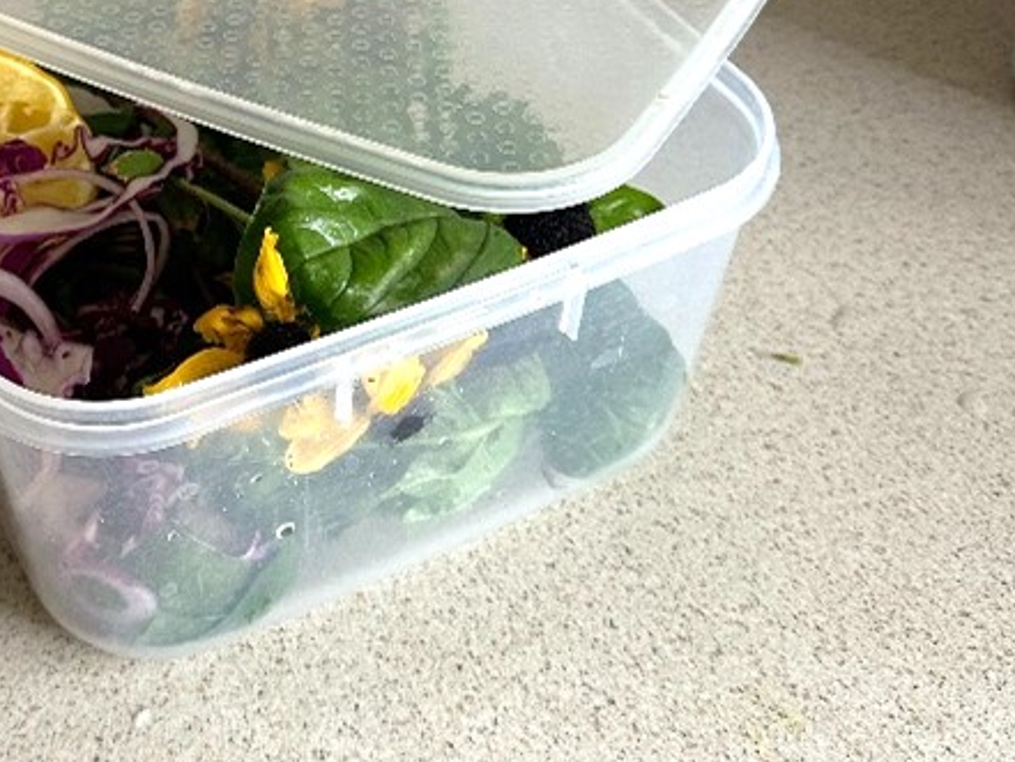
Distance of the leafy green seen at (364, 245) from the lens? 42 centimeters
